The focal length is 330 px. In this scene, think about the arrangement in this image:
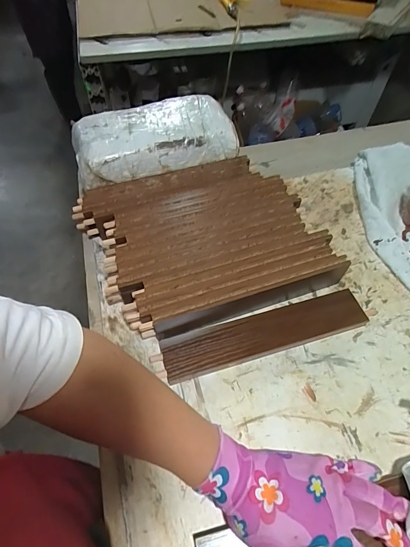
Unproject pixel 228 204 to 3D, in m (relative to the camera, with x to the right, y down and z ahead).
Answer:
(0.034, -0.099, 0.471)

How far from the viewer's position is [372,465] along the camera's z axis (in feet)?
1.075

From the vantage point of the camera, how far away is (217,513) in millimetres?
310

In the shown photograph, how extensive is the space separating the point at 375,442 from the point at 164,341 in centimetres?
25.2

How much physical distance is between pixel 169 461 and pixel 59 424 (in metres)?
0.092

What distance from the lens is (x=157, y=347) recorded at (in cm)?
40.1

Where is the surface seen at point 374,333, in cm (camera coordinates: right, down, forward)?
(21.6, 7.6, 41.7)

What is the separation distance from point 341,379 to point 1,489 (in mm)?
341

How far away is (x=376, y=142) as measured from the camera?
667 millimetres

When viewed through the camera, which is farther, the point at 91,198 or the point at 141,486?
the point at 91,198

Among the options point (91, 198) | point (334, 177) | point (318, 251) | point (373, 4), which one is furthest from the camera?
point (373, 4)

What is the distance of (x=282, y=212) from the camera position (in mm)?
462

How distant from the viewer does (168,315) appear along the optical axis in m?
0.374

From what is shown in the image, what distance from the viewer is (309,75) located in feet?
4.818

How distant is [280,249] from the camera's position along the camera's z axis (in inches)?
16.74

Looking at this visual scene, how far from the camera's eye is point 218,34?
1000mm

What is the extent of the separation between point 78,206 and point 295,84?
4.431ft

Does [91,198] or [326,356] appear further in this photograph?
[91,198]

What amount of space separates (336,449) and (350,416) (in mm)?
39

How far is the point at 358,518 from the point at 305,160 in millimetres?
544

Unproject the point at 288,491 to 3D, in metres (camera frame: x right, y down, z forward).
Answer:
(0.071, 0.186, 0.280)

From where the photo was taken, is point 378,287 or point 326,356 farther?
point 378,287

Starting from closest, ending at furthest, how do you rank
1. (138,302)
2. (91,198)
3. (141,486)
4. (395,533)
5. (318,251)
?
(395,533) → (141,486) → (138,302) → (318,251) → (91,198)
